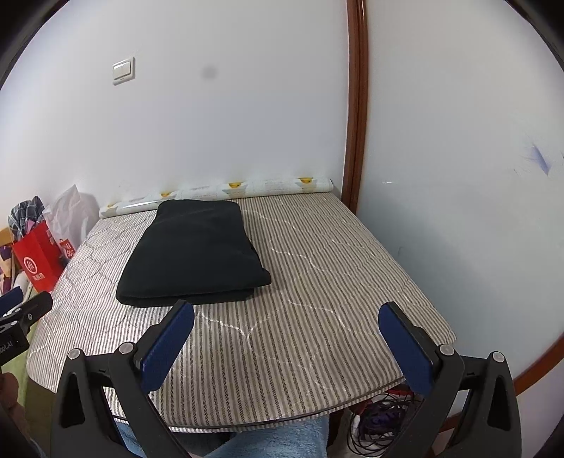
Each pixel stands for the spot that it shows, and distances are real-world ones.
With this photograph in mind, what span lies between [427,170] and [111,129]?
1016 millimetres

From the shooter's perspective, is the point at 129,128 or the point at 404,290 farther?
the point at 129,128

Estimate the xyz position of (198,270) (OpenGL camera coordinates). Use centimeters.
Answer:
(-15.1, -5.3, -36.2)

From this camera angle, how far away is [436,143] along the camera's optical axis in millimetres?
423

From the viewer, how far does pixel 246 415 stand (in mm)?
215

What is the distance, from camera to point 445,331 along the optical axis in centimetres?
30.3

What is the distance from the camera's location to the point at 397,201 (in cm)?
62.6

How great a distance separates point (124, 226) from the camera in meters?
0.583

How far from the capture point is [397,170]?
0.604 m

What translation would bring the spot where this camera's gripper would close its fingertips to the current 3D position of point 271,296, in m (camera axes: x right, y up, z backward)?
(-0.027, -0.066, -0.264)

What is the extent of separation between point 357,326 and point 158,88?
0.862 metres

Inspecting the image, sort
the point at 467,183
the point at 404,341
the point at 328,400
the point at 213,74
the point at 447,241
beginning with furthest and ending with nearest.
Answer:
the point at 213,74 > the point at 447,241 > the point at 467,183 > the point at 328,400 > the point at 404,341

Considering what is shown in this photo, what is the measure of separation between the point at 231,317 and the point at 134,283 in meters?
0.186

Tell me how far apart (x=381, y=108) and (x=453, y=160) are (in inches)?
13.79

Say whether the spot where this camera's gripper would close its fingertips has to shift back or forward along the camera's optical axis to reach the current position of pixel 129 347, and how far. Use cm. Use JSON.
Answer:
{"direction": "back", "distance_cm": 6.6}

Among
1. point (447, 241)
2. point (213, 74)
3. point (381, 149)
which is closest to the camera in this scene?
point (447, 241)

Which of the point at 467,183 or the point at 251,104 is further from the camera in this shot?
the point at 251,104

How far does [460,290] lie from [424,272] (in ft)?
0.454

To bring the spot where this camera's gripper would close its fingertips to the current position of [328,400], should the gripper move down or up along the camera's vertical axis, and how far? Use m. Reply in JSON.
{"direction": "down", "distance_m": 0.179}

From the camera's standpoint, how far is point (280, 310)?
1.207 feet

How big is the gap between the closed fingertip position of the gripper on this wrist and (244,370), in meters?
0.217

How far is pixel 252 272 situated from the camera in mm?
380

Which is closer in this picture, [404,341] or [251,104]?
[404,341]

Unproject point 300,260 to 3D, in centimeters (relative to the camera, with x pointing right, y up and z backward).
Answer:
(3.3, -4.4, -47.7)

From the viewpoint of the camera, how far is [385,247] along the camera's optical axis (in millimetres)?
706

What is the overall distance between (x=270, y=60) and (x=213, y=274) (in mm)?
700

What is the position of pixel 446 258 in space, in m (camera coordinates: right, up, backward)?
(0.409, -0.048, -0.451)
